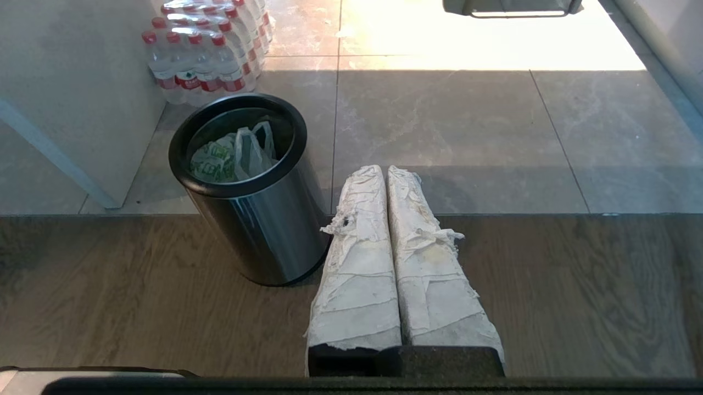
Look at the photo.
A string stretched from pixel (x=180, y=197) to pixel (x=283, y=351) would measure 46.3 cm.
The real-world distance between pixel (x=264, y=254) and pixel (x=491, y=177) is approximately 59.5 cm.
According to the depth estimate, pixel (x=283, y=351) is 67.7 cm from the camera.
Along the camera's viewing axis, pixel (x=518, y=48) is 119.5 cm out.
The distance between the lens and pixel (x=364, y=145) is 95.8 cm.
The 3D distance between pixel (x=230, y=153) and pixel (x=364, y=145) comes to 45.4 cm.
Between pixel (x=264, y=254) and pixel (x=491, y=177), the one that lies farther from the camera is pixel (x=491, y=177).
